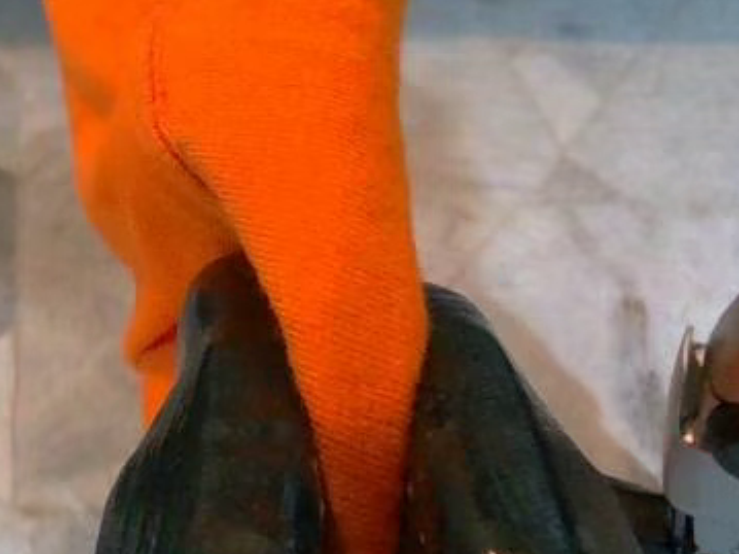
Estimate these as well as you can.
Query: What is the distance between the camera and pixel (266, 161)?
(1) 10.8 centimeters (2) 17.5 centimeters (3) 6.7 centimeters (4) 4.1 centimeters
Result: 3
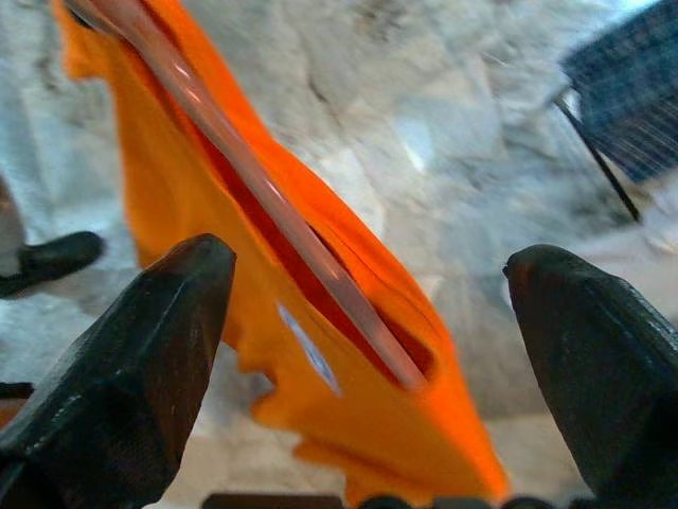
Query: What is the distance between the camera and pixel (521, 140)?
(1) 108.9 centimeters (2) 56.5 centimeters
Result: 1
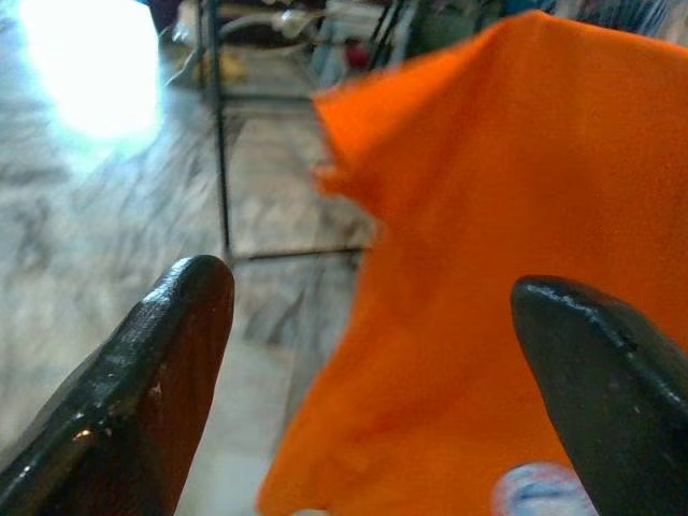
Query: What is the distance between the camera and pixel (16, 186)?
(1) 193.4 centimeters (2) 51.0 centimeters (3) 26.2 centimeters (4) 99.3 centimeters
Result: 4
